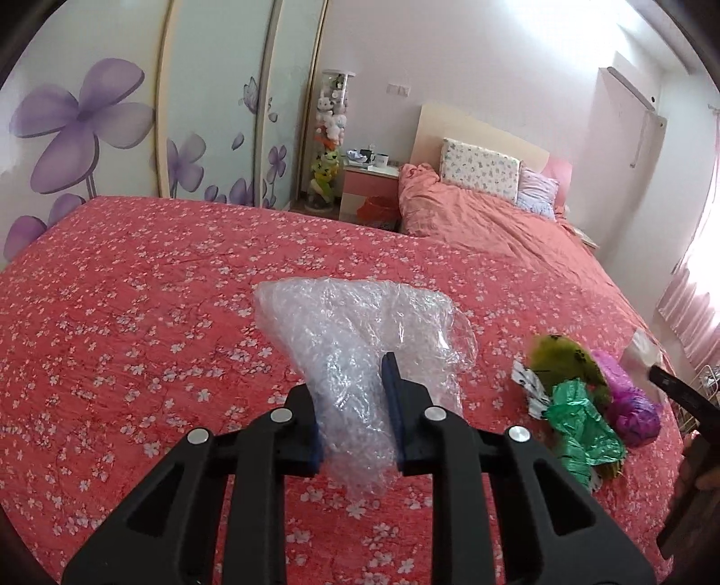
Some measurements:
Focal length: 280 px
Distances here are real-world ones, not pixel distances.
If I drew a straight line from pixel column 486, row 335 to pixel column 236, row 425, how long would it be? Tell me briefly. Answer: It comes to 248 mm.
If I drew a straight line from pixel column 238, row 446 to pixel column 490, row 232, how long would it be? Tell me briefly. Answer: It comes to 1418 mm.
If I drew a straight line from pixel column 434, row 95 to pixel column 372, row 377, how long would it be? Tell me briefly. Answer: It comes to 2356 mm.
